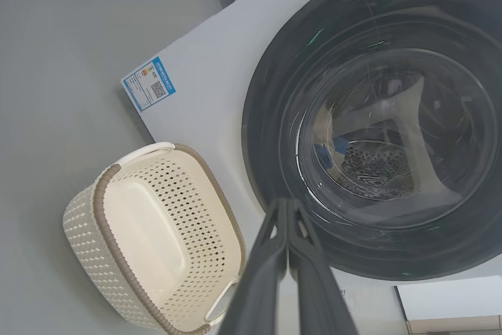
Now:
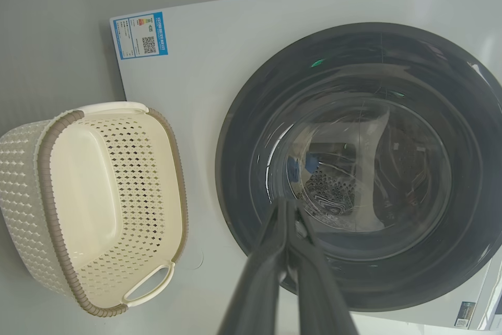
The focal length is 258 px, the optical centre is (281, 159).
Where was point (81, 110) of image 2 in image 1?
[117, 163]
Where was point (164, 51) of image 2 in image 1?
[172, 90]
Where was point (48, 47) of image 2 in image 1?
[79, 122]
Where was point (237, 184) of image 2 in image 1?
[275, 187]
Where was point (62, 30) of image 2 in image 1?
[85, 104]
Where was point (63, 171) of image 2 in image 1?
[124, 222]
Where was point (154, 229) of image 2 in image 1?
[215, 251]
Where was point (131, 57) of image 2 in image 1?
[148, 106]
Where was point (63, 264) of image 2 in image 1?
[143, 301]
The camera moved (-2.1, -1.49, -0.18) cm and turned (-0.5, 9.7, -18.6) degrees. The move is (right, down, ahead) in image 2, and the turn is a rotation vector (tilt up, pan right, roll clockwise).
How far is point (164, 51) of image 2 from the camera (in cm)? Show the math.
In image 1: (172, 90)
Lens distortion: small
Without the rotation = (172, 90) rotated by (0.5, -9.7, 18.6) degrees = (148, 40)
Parallax in x = 148 - 164 = -16 px
Pixels from centre = 148 - 281 = -133 px
Depth = (focal length · move right - pixels from centre · move ahead) / parallax = (258 · (-2.1) - (-133) · (-0.18)) / (-16) = (-541.8 - 23.94) / (-16) = -565.74 / (-16) = 35.4 cm
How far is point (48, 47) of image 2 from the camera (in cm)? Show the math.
In image 1: (79, 122)
Lens distortion: too large to triangulate
Depth by eye ≈ 32.8 cm
